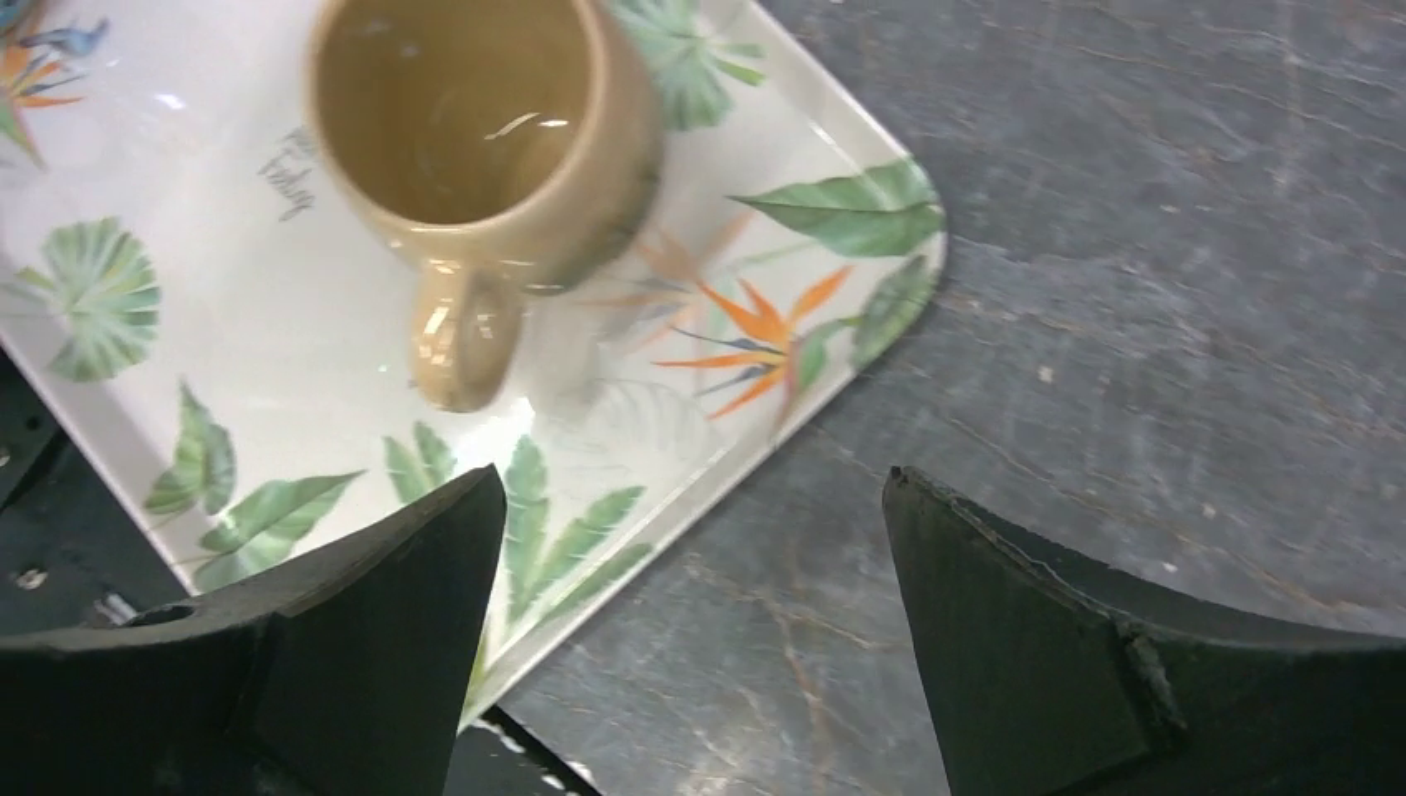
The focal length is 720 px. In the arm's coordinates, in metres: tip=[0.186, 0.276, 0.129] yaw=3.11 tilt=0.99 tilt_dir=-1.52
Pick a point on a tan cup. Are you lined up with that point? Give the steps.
Tan cup: pixel (484, 123)
Spot straight below the gripper: (732, 475)
Gap right in the image ≈ -0.088 m
Gap up in the image ≈ 0.125 m
Image right, in the arm's axes = (cos(yaw), sin(yaw)) = (cos(3.11), sin(3.11)) = (-1.000, 0.032)
Image up, in the arm's axes = (-sin(yaw), cos(yaw)) = (-0.032, -1.000)
Move = gap right × image right + gap up × image up = -0.088 × (-1.000, 0.032) + 0.125 × (-0.032, -1.000) = (0.084, -0.128) m
Target = tip + move = (0.186, 0.276) + (0.084, -0.128) = (0.270, 0.148) m
Distance to move = √(0.084² + (-0.128)²) = 0.153 m
Lined up (within 0.02 m)? 0.153 ≥ 0.02, so no
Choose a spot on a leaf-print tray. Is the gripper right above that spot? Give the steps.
Leaf-print tray: pixel (208, 294)
Spot straight below the gripper: (732, 475)
Gap right in the image ≈ -0.216 m
Gap up in the image ≈ 0.072 m
Image right, in the arm's axes = (cos(yaw), sin(yaw)) = (cos(3.11), sin(3.11)) = (-1.000, 0.032)
Image up, in the arm's axes = (-sin(yaw), cos(yaw)) = (-0.032, -1.000)
Move = gap right × image right + gap up × image up = -0.216 × (-1.000, 0.032) + 0.072 × (-0.032, -1.000) = (0.214, -0.079) m
Target = tip + move = (0.186, 0.276) + (0.214, -0.079) = (0.400, 0.197) m
Distance to move = √(0.214² + (-0.079)²) = 0.228 m
Lined up (within 0.02 m)? 0.228 ≥ 0.02, so no
